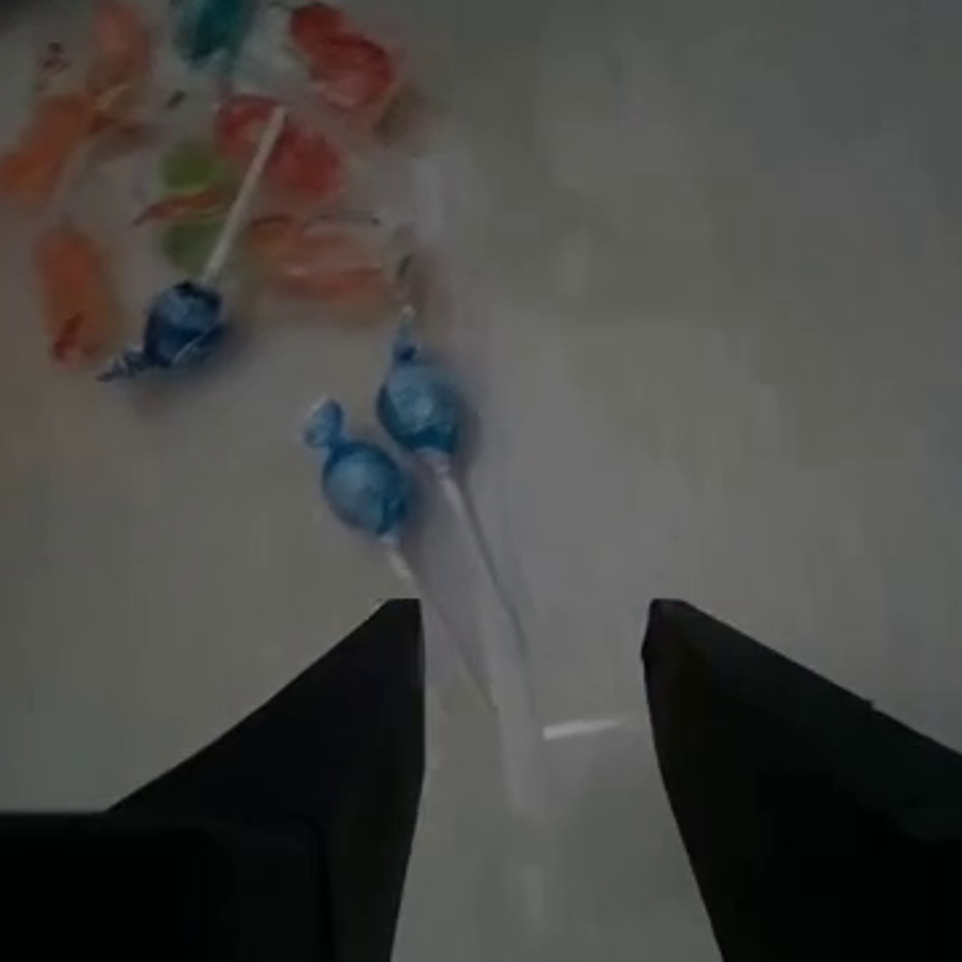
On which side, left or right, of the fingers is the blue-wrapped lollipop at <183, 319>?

I'm going with left.

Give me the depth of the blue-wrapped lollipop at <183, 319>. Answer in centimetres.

Approximately 25.2 cm.

